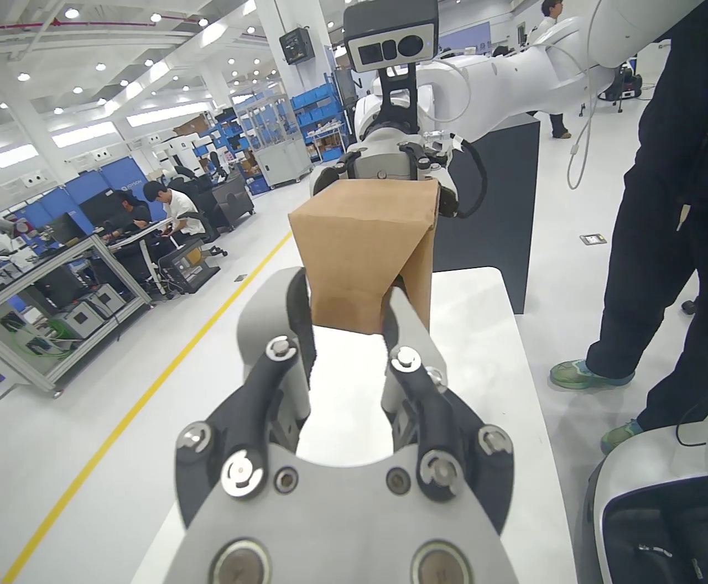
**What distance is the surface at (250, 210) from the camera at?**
approximately 467.6 cm

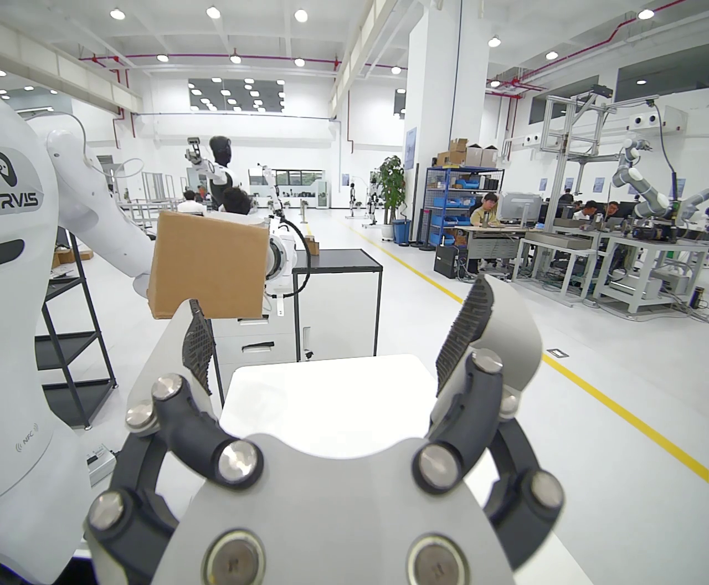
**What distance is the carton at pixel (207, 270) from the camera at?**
approximately 21.2 cm

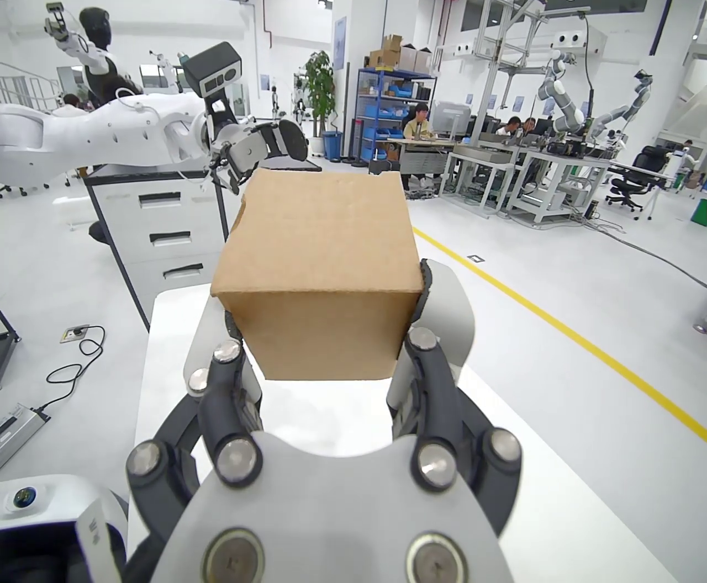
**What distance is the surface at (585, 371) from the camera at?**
approximately 138.5 cm

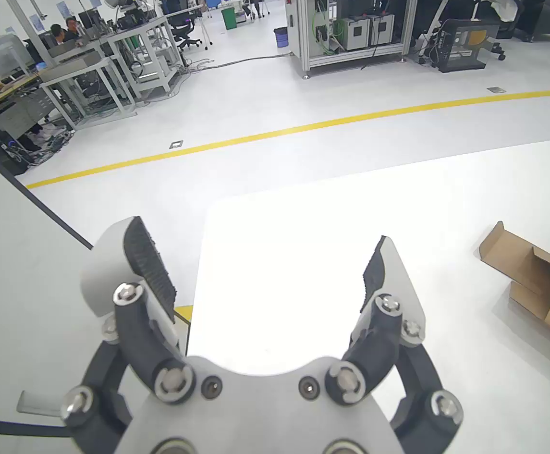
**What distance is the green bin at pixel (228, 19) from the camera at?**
approximately 574.2 cm

